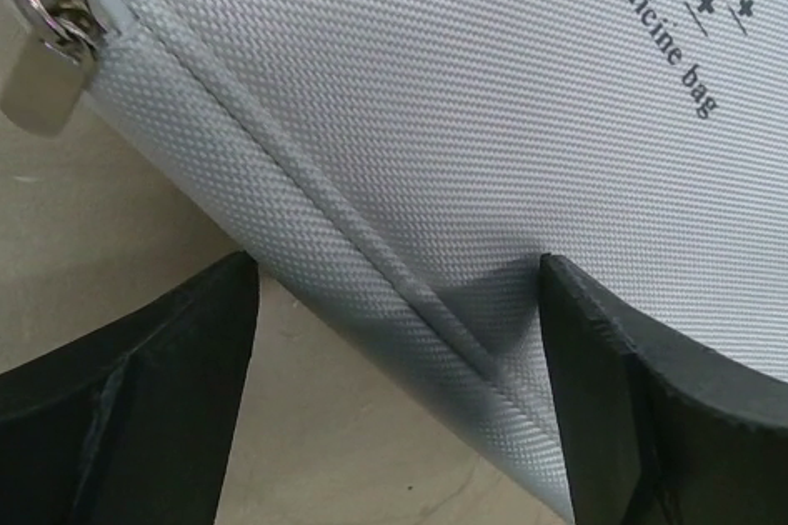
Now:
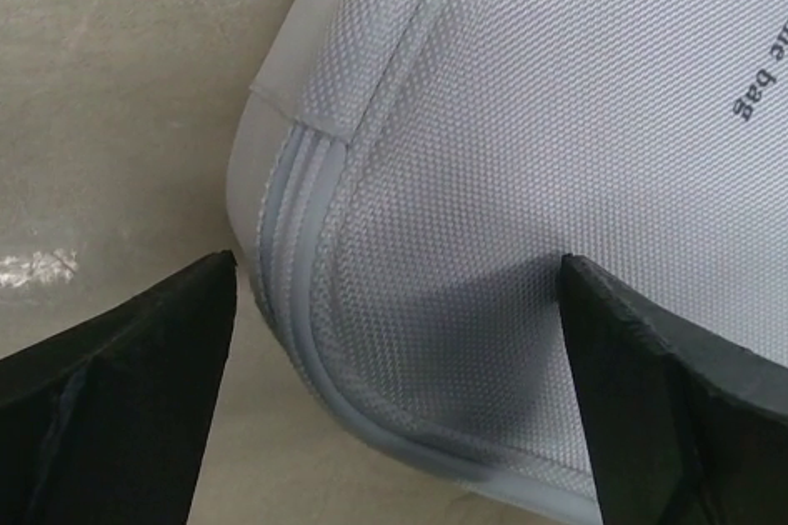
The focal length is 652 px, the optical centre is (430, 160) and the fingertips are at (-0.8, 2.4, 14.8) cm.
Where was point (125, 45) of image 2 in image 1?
out of view
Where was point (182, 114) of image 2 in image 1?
[33, 167]
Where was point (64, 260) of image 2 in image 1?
out of view
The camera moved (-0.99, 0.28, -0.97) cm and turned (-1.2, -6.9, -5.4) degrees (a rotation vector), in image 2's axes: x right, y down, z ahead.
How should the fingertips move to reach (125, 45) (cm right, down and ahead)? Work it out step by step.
Same point in image 1: out of view, so can't triangulate
Depth ~ 17.9 cm
Right of the camera = (x - centre x) * depth / focal length = (125 - 430) * 17.9 / 652 = -8.4 cm
Down from the camera = (y - centre y) * depth / focal length = (45 - 160) * 17.9 / 652 = -3.2 cm
Offset = (right, down, depth) - fingertips = (-8.4, -3.2, 17.9) - (-0.8, 2.4, 14.8) = (-7.6, -5.6, 3.1) cm
Would the fingertips close on that exact spot? no
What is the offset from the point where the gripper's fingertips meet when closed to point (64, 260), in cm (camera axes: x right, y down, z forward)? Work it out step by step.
Same point in image 1: out of view, so can't triangulate
Depth ~ 18.3 cm
Right of the camera ~ -10.4 cm
Down from the camera ~ 2.9 cm
Offset = (right, down, depth) - fingertips = (-10.4, 2.9, 18.3) - (-0.8, 2.4, 14.8) = (-9.6, 0.5, 3.5) cm
Would the fingertips close on that exact spot? no
